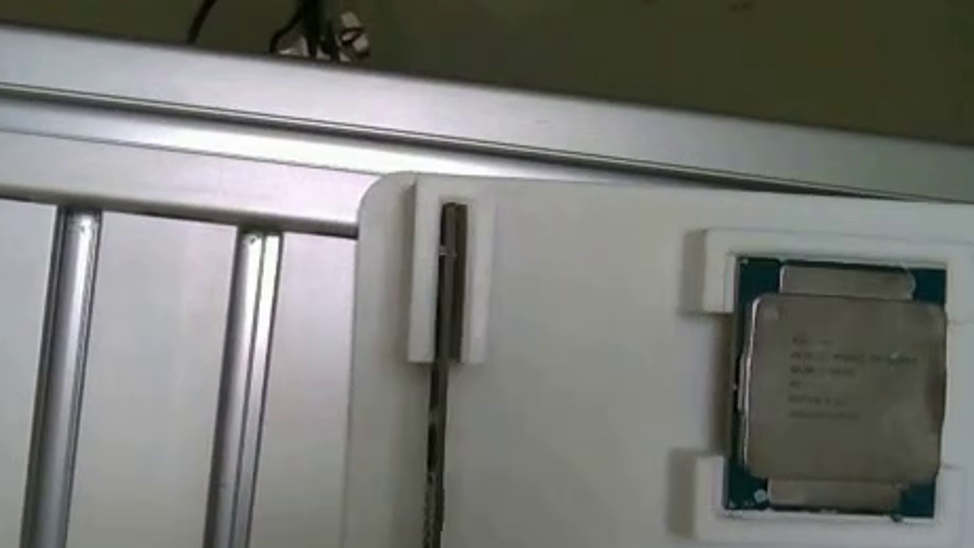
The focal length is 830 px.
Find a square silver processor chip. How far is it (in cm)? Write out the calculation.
Pixel: (842, 372)
Edges: (836, 504), (846, 296)
Size in the image = √((846 − 836)² + (504 − 296)²) = 208 px
True size ≈ 4.1 cm
Depth = focal length × true size / size in the image = 830 × 4.1 / 208 = 16.4 cm
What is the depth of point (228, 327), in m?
0.18
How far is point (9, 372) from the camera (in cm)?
17.6
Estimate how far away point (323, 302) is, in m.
0.18
